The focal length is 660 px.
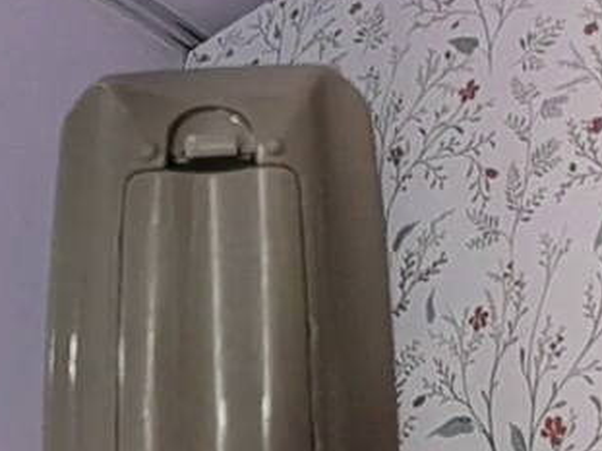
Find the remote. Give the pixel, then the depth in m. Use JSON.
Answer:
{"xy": [217, 415], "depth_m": 0.075}

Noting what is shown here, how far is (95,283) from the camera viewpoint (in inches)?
3.28

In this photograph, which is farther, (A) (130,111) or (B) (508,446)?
(B) (508,446)

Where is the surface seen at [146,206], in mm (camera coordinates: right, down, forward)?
(-20, -3, 86)

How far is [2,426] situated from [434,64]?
1.794 ft

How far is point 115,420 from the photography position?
0.247ft

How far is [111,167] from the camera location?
0.291ft

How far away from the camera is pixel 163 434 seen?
74 millimetres

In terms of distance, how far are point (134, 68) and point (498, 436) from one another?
0.697 m

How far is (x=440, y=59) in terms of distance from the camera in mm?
518

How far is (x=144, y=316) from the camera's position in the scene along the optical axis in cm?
8.0

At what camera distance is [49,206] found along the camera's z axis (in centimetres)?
72.2

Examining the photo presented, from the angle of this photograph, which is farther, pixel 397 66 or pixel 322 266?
pixel 397 66

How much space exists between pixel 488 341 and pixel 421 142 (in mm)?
175

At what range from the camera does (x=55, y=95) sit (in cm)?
76.3

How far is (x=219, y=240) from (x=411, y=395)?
1.124 feet

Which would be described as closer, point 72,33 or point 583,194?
point 583,194

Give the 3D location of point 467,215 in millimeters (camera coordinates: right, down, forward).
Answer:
(111, -7, 432)
